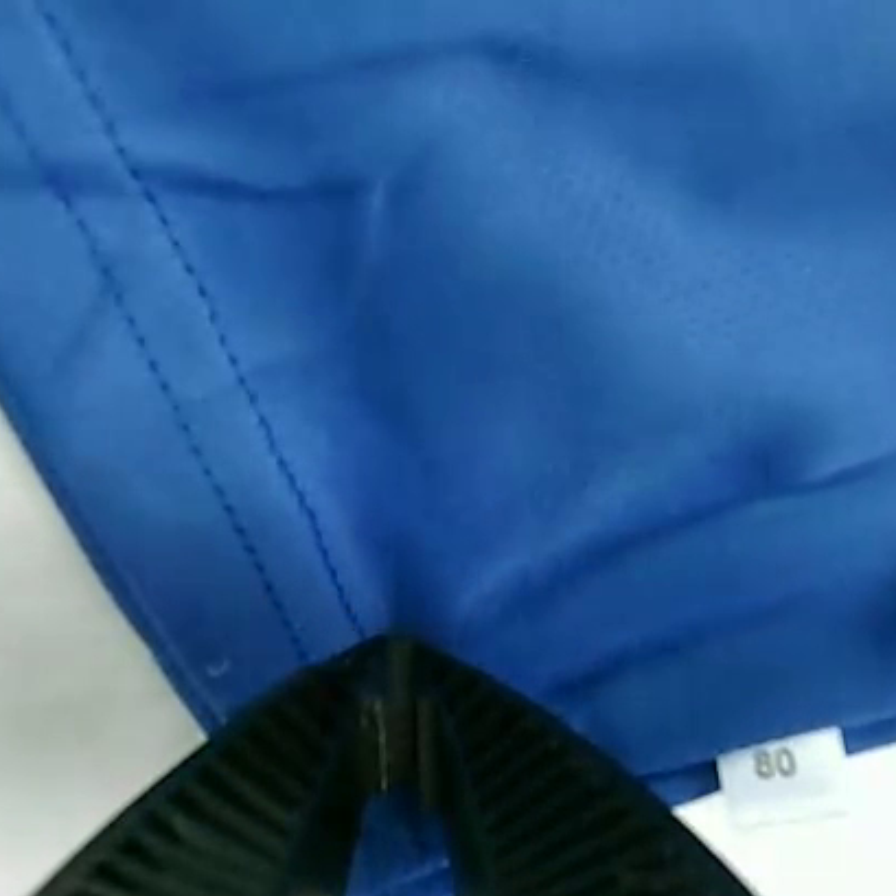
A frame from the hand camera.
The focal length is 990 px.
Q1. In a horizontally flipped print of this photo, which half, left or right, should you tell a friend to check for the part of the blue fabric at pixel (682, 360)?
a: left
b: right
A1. a

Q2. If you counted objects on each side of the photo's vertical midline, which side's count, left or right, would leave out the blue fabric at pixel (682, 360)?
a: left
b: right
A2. a

